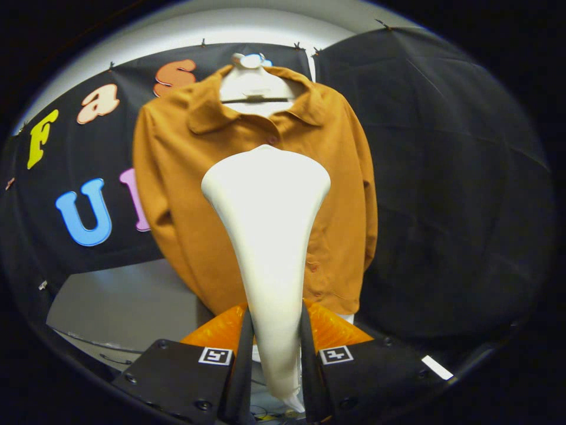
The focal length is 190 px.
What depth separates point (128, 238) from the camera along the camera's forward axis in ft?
1.93

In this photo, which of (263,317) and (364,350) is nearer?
(364,350)

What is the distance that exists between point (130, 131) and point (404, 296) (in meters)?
1.30

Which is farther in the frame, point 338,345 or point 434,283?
point 434,283

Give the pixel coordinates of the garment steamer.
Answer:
(266, 236)

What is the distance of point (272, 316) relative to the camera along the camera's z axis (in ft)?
0.33

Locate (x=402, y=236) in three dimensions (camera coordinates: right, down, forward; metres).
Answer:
(0.453, 0.098, 0.627)

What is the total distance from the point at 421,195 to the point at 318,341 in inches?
26.41

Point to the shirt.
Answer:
(178, 177)

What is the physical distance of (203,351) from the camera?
0.06 meters

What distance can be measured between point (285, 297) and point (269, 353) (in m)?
0.05

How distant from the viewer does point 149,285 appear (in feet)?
1.04

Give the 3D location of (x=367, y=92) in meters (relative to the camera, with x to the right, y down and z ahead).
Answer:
(0.357, -0.583, 0.601)

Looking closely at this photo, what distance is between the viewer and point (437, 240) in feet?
1.65

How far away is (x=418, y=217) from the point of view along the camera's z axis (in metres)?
0.56

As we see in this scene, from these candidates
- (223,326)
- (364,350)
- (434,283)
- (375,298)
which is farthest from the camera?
(375,298)

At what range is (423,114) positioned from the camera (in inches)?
17.67

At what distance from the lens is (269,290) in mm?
102

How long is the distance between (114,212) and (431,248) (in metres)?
1.19
